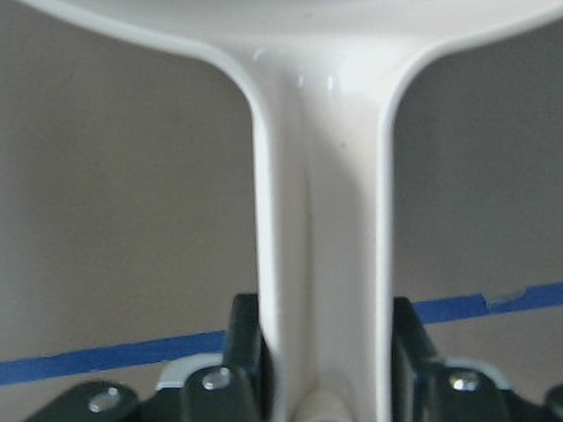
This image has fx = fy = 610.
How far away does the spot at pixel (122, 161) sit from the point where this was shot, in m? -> 0.214
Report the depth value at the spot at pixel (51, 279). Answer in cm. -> 22.3
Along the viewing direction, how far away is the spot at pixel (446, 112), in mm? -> 217
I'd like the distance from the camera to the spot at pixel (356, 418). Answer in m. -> 0.144
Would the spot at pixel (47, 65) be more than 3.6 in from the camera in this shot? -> Yes.
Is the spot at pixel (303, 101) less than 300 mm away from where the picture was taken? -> Yes.
